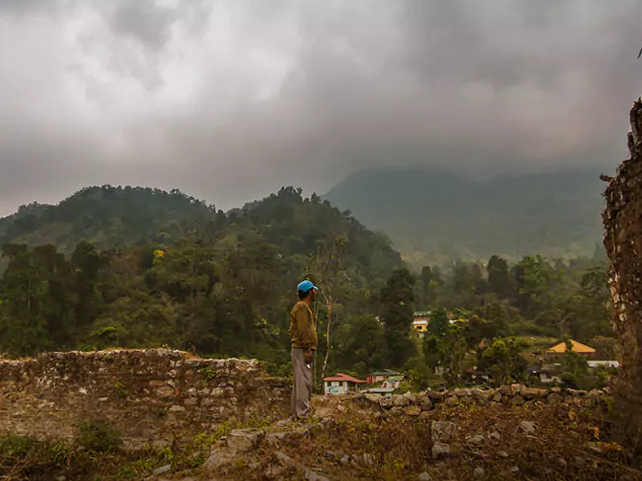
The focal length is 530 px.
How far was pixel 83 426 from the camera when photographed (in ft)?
26.4

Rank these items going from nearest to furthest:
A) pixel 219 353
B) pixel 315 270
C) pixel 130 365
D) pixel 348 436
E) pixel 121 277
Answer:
pixel 348 436, pixel 130 365, pixel 315 270, pixel 219 353, pixel 121 277

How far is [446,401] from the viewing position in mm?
7693

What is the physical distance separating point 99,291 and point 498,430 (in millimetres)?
35075

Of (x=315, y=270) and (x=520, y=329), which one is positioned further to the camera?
(x=520, y=329)

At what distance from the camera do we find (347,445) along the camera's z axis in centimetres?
513

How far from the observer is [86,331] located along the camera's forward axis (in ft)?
107

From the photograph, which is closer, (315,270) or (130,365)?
(130,365)

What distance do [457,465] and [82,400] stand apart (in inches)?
247

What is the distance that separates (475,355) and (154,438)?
1976 centimetres

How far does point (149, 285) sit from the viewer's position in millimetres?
39541

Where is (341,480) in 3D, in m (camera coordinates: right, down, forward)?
(0.15, 1.85, 4.06)

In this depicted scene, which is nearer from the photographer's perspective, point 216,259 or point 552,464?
point 552,464

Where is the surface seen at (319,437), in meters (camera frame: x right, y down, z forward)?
(-0.03, 1.99, 5.33)

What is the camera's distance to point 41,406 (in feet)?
27.4

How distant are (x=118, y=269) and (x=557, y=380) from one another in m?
33.3

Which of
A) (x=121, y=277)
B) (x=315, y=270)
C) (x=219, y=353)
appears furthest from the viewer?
(x=121, y=277)

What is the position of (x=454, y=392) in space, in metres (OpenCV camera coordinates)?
(1.98, 2.27, 7.92)

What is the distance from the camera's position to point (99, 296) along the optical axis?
35402mm

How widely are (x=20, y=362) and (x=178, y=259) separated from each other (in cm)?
3061

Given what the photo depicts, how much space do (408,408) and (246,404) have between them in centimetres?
251

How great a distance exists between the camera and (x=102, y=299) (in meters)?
35.7

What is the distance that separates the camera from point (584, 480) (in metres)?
3.99
